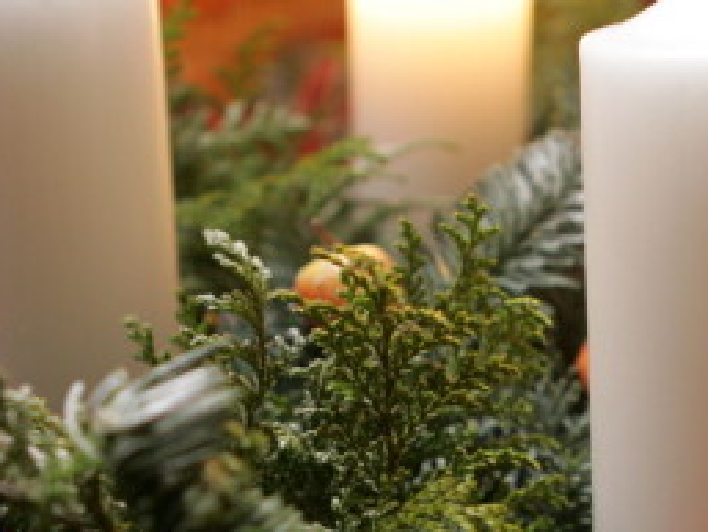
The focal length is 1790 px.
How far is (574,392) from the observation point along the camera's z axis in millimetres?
596

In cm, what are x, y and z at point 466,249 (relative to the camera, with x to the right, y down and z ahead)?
(3, 0, 48)

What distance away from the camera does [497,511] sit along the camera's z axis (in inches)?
18.1

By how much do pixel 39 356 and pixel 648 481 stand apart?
0.76 feet

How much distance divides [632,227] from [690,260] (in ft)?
0.06

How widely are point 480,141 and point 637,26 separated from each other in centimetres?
30

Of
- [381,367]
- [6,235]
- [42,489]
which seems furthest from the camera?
[6,235]

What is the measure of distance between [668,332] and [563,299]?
0.21 metres

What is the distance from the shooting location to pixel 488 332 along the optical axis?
0.49 m

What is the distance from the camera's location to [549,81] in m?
0.90

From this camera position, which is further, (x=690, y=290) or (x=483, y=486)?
(x=483, y=486)

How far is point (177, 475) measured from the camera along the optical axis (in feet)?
1.17

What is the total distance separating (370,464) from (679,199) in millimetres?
108

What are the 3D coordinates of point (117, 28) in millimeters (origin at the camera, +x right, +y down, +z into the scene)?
(-75, -76, 591)

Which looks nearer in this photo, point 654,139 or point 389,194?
point 654,139

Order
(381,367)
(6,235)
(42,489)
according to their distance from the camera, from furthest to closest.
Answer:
(6,235)
(381,367)
(42,489)

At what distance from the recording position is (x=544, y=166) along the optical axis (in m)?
0.64

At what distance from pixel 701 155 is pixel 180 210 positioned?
12.6 inches

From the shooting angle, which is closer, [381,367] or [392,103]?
[381,367]

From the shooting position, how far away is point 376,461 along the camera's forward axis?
18.5 inches

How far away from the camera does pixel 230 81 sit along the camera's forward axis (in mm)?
826

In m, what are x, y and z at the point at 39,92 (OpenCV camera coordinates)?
(-0.10, -0.05, 0.58)

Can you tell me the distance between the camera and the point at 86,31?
1.92 feet
